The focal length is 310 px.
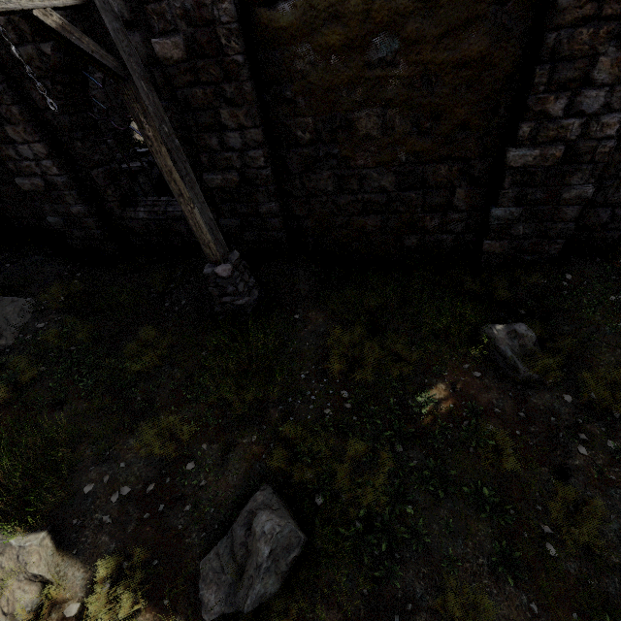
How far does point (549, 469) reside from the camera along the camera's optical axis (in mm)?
4086

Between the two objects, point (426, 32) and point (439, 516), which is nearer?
point (439, 516)

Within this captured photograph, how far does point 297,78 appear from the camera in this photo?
194 inches

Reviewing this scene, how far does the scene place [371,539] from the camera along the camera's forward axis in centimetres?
361

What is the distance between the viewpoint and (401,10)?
4.14 meters

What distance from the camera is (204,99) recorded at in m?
5.11

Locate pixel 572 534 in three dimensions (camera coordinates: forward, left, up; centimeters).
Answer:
(361, -305, -260)

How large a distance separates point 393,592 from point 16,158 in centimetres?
1014

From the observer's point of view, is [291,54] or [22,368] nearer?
[291,54]

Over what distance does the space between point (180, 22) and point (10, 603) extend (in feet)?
23.7

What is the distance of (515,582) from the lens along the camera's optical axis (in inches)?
133

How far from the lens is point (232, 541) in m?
3.67

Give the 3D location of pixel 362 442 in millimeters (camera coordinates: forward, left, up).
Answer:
(4273, -714, -1823)

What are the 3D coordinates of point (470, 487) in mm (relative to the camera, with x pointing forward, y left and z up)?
(3887, -1998, -2217)

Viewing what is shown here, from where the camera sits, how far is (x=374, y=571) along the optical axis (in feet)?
11.7

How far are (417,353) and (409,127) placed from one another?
3.74m

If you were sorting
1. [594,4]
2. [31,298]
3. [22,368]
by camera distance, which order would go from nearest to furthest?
[594,4] < [22,368] < [31,298]

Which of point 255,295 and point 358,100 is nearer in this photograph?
point 358,100

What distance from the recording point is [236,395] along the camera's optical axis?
498 cm

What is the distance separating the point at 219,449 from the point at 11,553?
7.58ft

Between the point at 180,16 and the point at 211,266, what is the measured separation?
3543 millimetres

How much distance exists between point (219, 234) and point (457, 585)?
5.61 m

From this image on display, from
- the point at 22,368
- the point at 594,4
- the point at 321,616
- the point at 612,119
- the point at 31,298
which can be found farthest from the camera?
the point at 31,298
